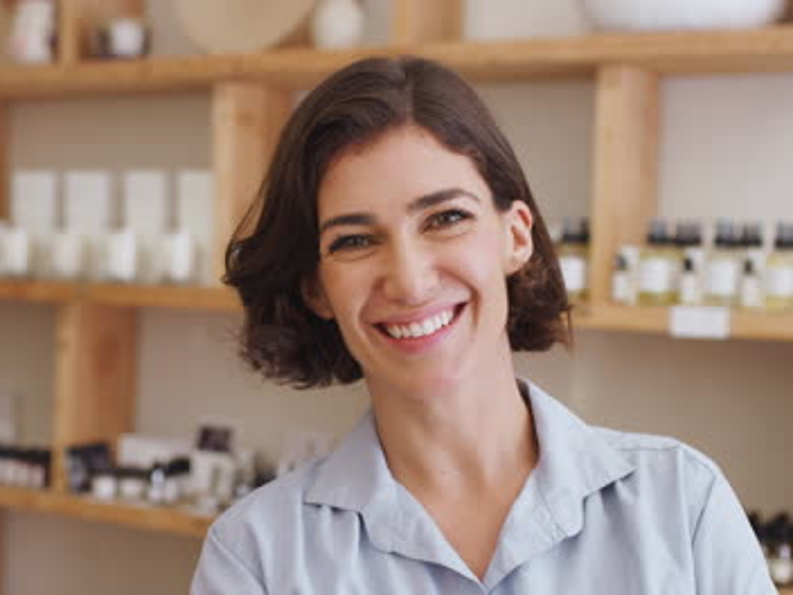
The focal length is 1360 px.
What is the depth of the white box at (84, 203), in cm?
313.5
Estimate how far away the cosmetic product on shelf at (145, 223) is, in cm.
304.2
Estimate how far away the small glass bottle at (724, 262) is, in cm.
235.2
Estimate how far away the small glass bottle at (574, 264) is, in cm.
248.8
